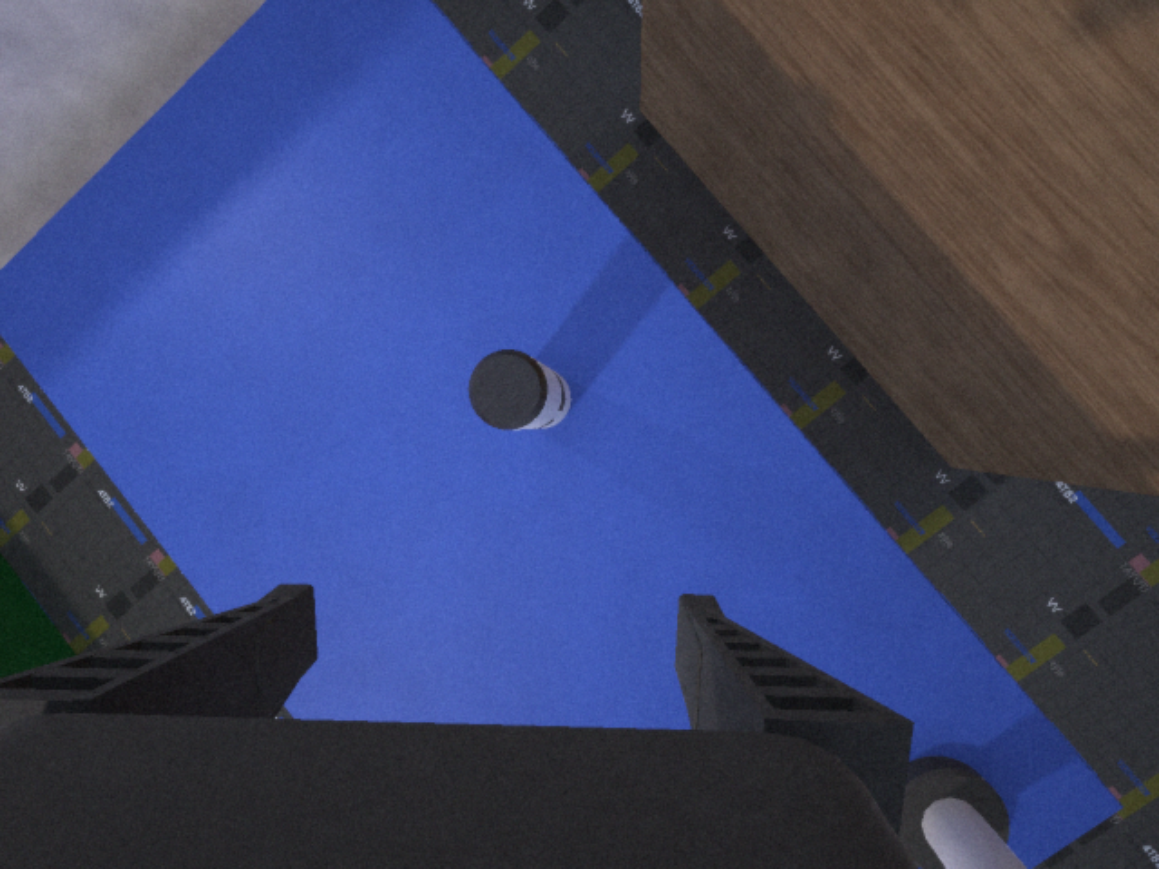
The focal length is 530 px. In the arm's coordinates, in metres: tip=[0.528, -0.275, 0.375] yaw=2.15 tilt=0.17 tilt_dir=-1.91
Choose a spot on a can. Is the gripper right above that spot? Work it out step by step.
Can: at (517, 391)
Spot straight below the gripper: (596, 481)
Gap right in the image ≈ -0.043 m
Gap up in the image ≈ 0.071 m
Image right, in the arm's axes = (cos(yaw), sin(yaw)) = (cos(2.15), sin(2.15)) = (-0.547, 0.837)
Image up, in the arm's axes = (-sin(yaw), cos(yaw)) = (-0.837, -0.547)
Move = gap right · image right + gap up · image up = -0.043 · (-0.547, 0.837) + 0.071 · (-0.837, -0.547) = (-0.036, -0.075) m
Goal = tip + move = (0.528, -0.275) + (-0.036, -0.075) = (0.492, -0.350) m
Distance to move = √((-0.036)² + (-0.075)²) = 0.083 m
Lined up (within 0.02 m)? 0.083 ≥ 0.02, so no
